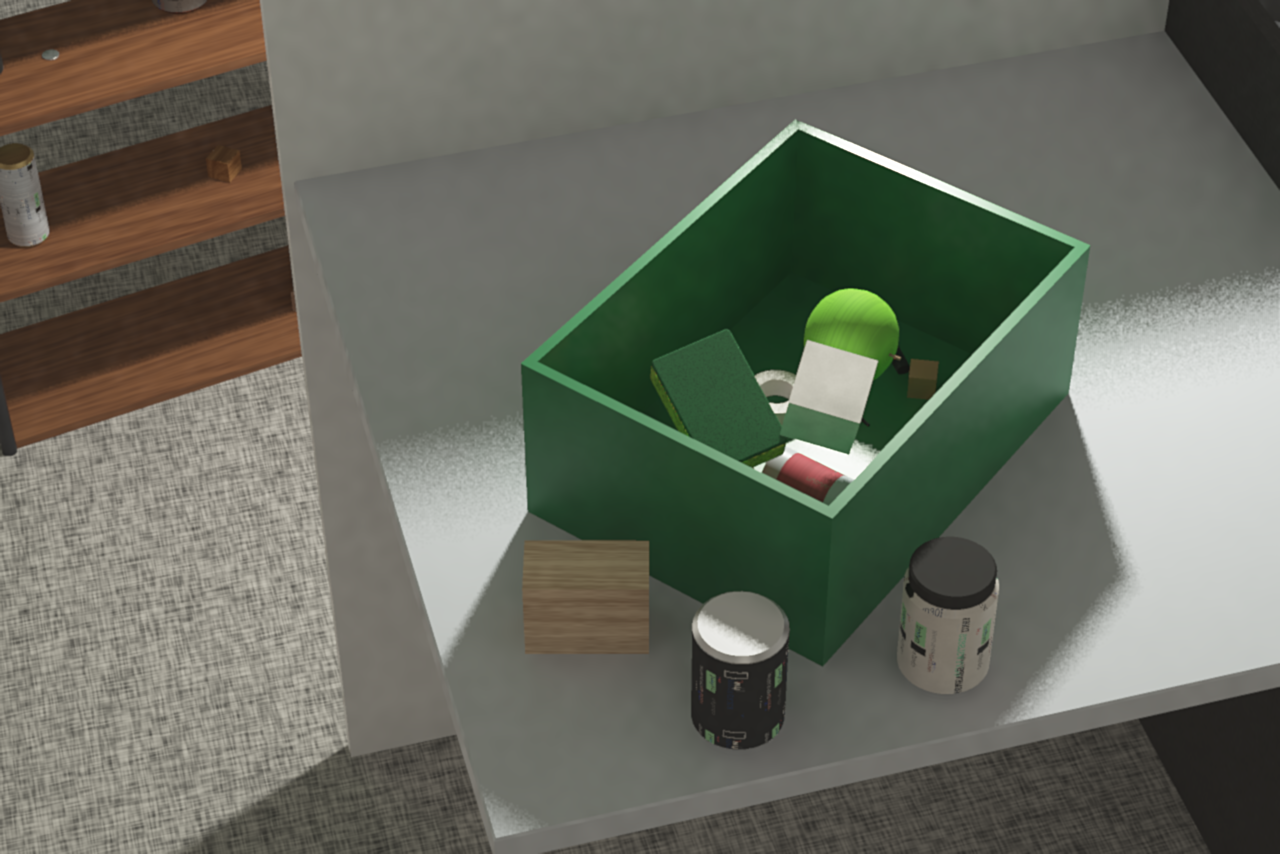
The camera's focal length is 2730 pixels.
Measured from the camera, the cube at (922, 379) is 2.4 metres away.
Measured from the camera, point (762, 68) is 2.7 metres away.
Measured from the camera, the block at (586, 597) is 2.2 metres away.
